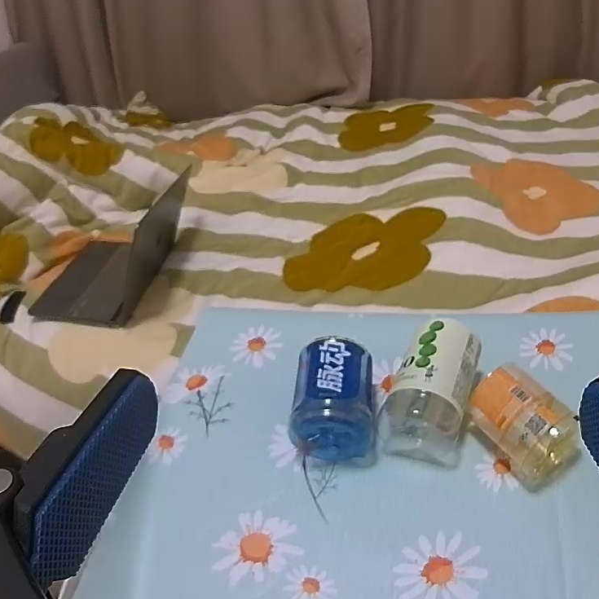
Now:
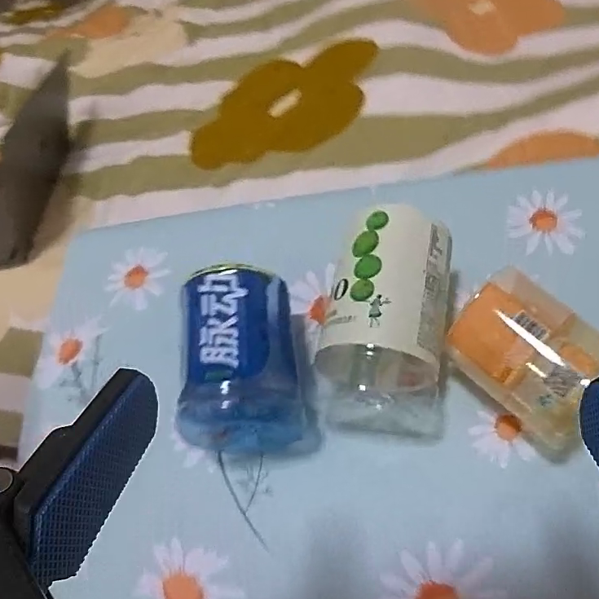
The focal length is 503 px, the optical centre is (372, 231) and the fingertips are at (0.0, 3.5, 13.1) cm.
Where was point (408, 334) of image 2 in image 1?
[447, 389]
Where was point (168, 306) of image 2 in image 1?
[282, 364]
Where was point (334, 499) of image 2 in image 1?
[379, 497]
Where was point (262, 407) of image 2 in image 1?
[350, 416]
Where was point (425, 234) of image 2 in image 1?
[465, 338]
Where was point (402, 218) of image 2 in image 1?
[452, 326]
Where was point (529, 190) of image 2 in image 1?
[539, 327]
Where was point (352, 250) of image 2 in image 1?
[418, 341]
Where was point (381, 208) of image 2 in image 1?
[440, 319]
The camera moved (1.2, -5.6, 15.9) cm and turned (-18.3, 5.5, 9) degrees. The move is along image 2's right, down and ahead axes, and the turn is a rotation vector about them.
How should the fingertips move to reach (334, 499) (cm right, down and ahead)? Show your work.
In image 1: (379, 497)
Lens distortion: significant, but it mostly cancels in the depth
With the camera's turn undone = (379, 497) rotated by (18.3, -5.5, -9) degrees = (358, 316)
Parallax in y = 316 - 499 = -183 px
Pixels from centre = 316 - 231 = 85 px
Depth = (focal length * move down - pixels from centre * move ahead) / parallax = (503 * (-5.6) - 85 * 15.9) / (-183) = (-2816.8 - 1351.5) / (-183) = -4168.3 / (-183) = 22.8 cm
Right of the camera ~ -1.9 cm
Down from the camera ~ 13.6 cm
From the fingertips = (right, down, depth) - fingertips = (-1.9, 13.6, 22.8) - (0.0, 3.5, 13.1) = (-1.9, 10.1, 9.7) cm
If I closed now, would that point be between the fingertips? no
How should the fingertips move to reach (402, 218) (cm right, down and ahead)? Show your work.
In image 1: (452, 326)
Lens distortion: small
With the camera's turn undone = (452, 326) rotated by (18.3, -5.5, -9) degrees = (404, 155)
Parallax in y = 155 - 218 = -63 px
Pixels from centre = 155 - 231 = -76 px
Depth = (focal length * move down - pixels from centre * move ahead) / parallax = (503 * (-5.6) - (-76) * 15.9) / (-63) = (-2816.8 - (-1208.4)) / (-63) = -1608.4 / (-63) = 25.5 cm
Right of the camera = (x - centre x) * depth / focal length = (402 - 372) * 25.5 / 503 = 1.5 cm
Down from the camera = (y - centre y) * depth / focal length = (218 - 231) * 25.5 / 503 = -0.7 cm
From the fingertips = (right, down, depth) - fingertips = (1.5, -0.7, 25.5) - (0.0, 3.5, 13.1) = (1.5, -4.2, 12.4) cm
If I closed now, would that point be between the fingertips? no
